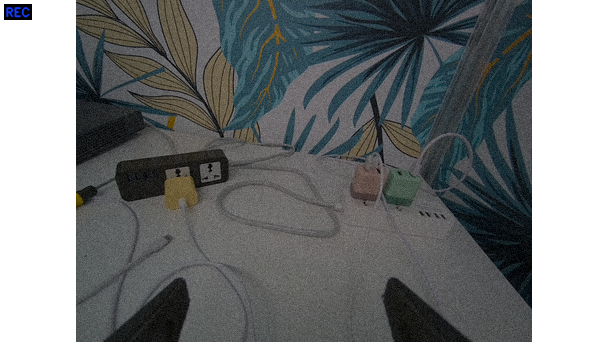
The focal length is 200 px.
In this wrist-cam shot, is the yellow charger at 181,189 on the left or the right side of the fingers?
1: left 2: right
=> 1
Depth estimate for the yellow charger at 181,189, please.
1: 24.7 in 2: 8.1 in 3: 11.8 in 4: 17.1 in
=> 3
